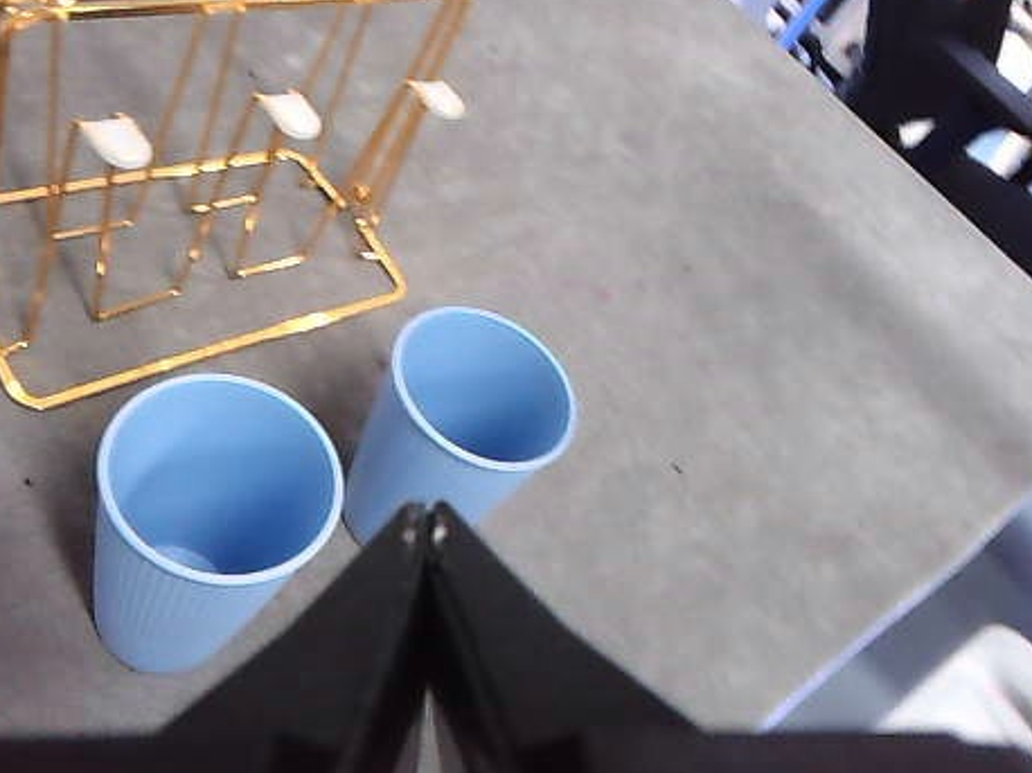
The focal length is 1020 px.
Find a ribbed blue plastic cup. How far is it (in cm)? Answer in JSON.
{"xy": [219, 476], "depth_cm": 40.8}
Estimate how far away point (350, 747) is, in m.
0.080
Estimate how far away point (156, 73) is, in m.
0.637
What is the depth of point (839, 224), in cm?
84.0
